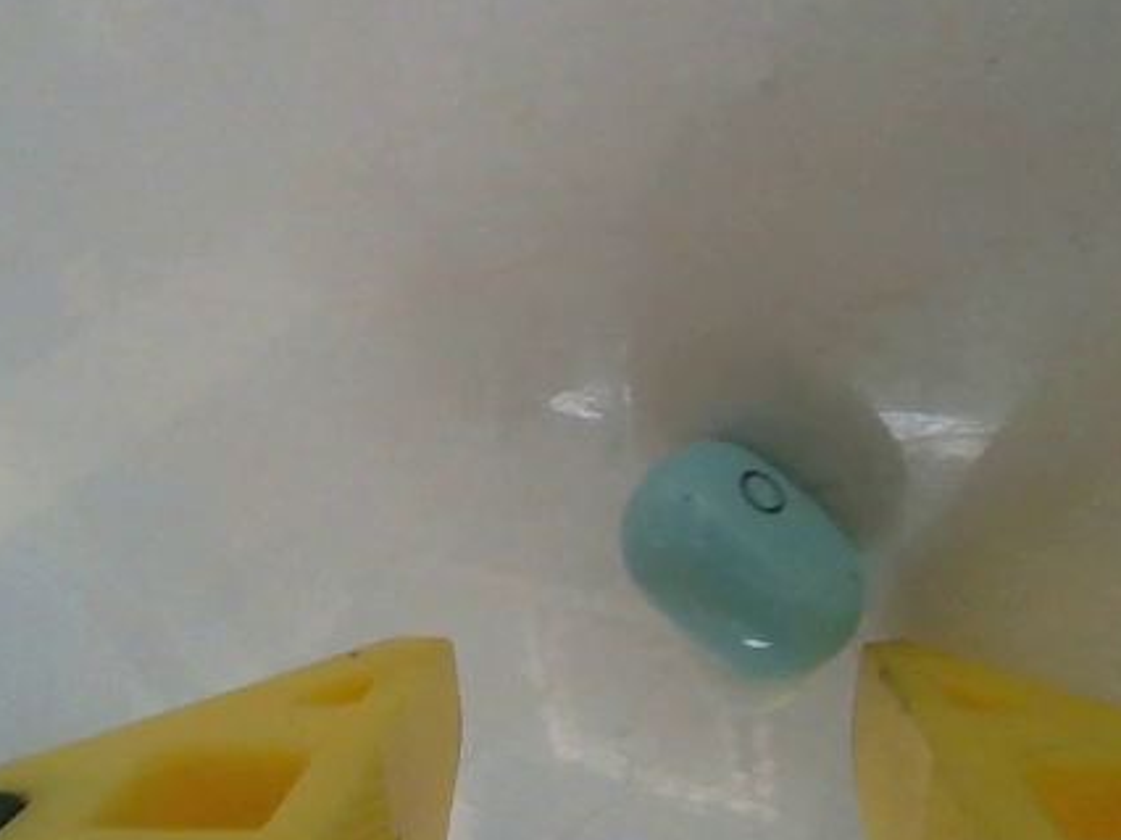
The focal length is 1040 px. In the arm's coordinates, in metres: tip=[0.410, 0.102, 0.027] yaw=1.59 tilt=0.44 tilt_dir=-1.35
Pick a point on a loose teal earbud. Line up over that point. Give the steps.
Loose teal earbud: pixel (746, 559)
Where the gripper would land: (703, 601)
Gap right in the picture: about 0.008 m
Gap up in the picture: about 0.020 m
Picture right, in the arm's axes = (cos(yaw), sin(yaw)) = (cos(1.59), sin(1.59)) = (-0.019, 1.000)
Picture up, in the arm's axes = (-sin(yaw), cos(yaw)) = (-1.000, -0.019)
Move = gap right * picture right + gap up * picture up = 0.008 * (-0.019, 1.000) + 0.020 * (-1.000, -0.019) = (-0.020, 0.008) m
New position = tip + move = (0.410, 0.102) + (-0.020, 0.008) = (0.390, 0.110) m
Distance to move = sqrt((-0.020)^2 + 0.008^2) = 0.022 m
Already lined up (within 0.02 m)? 0.022 >= 0.02, so no
